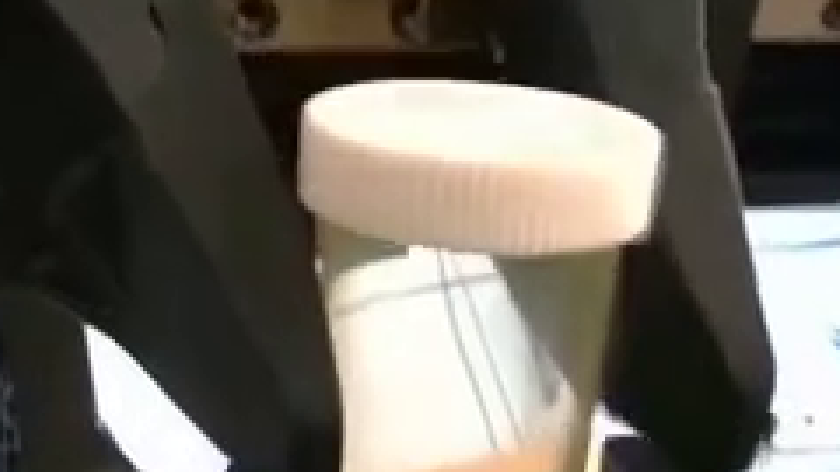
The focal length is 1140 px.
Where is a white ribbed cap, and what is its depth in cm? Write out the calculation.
Position in the image: (467, 166)
Edge pixels: (303, 153), (655, 182)
Size in pixels = √((655 - 303)² + (182 - 153)²) = 353 px
Actual size ≈ 2.7 cm
Depth = focal length · actual size / size in pixels = 1140 · 2.7 / 353 = 8.7 cm
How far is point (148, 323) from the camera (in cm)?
10.9
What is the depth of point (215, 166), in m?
0.100
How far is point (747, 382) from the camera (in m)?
0.099
